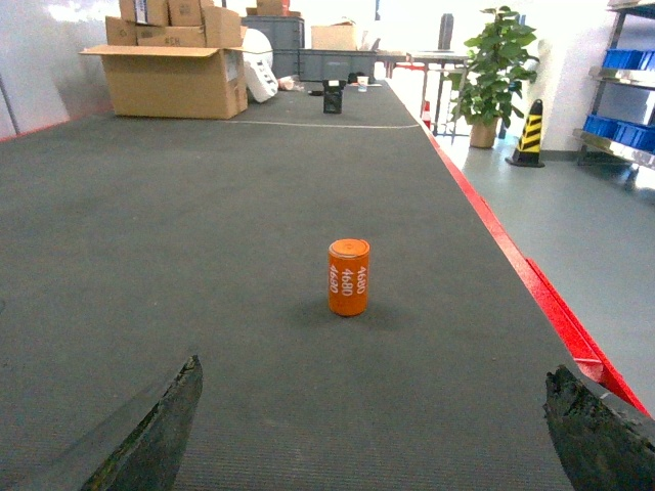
Pixel <335, 350> lies at roughly 41.4 cm from the camera.
The distance between the lens and the orange cap located at <349, 277> is 44.1 cm.
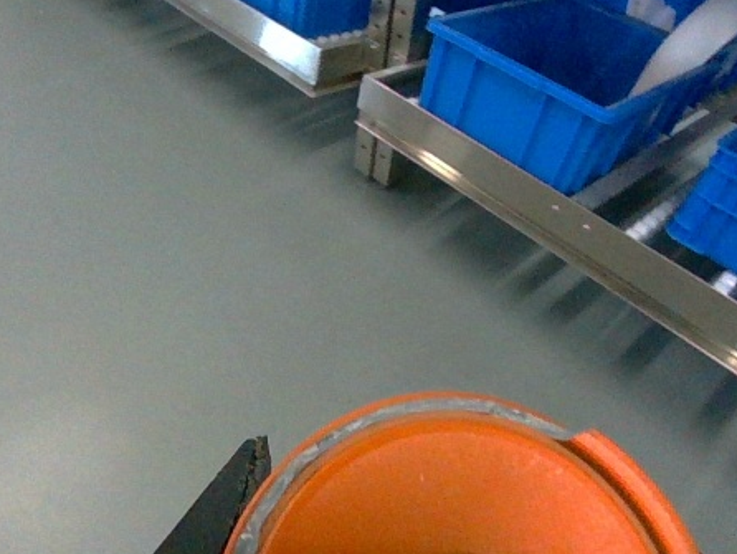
Pixel <347, 187> lies at roughly 163.7 cm from the camera.
The distance between the lens and the orange cap located at <468, 530> is 6.6 cm.
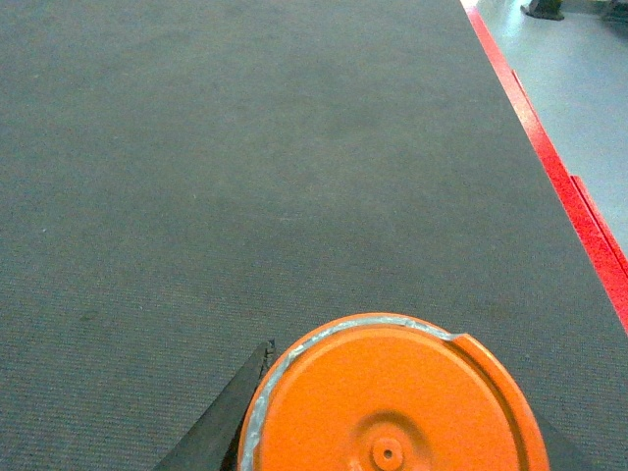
The orange cap located at <393, 398> lies at roughly 6.3 cm from the camera.
The distance between the lens and pixel <328, 196> is 36.2 cm.
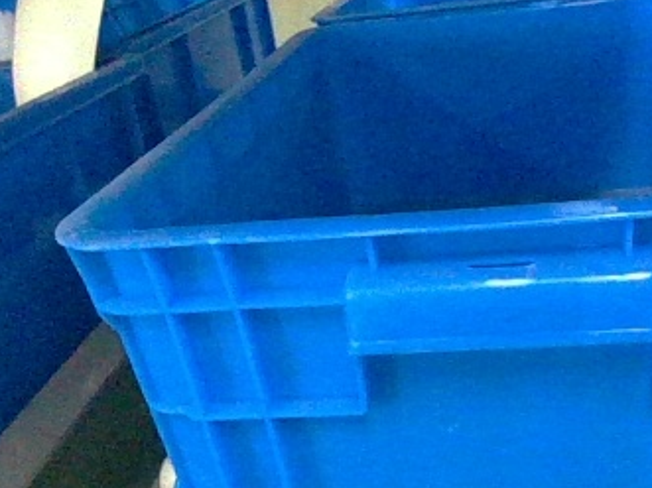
Pixel <237, 52> lies at roughly 98.3 cm from the camera.
The distance between the lens and pixel <164, 65> is 76.0 cm.
